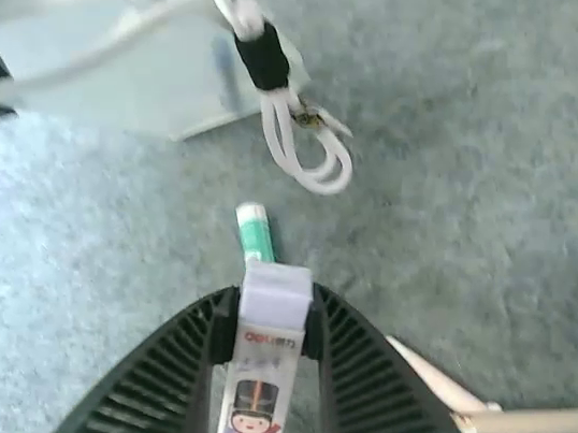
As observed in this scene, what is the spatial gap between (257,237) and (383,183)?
3.59 inches

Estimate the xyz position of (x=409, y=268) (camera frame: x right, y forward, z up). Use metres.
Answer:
(0.074, 0.293, -0.031)

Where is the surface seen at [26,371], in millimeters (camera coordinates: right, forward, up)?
(-186, 346, -109)

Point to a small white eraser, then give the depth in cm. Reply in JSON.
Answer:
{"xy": [262, 363], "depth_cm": 12.7}

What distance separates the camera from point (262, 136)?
370 mm

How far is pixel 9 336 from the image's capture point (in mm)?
362

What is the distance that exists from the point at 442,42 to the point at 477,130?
80 mm

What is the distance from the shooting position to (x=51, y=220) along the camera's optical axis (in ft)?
1.31

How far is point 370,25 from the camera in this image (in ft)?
1.24

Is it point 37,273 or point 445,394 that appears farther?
point 37,273

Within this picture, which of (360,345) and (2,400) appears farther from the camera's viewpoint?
(2,400)

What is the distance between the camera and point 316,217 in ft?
1.07

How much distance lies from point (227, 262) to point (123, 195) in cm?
11.4

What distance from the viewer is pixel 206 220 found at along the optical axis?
35.5 cm

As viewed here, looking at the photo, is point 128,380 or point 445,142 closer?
point 128,380

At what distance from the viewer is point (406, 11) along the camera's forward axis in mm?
372

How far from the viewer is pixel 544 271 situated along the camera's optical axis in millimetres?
269

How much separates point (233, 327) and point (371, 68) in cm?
28.7
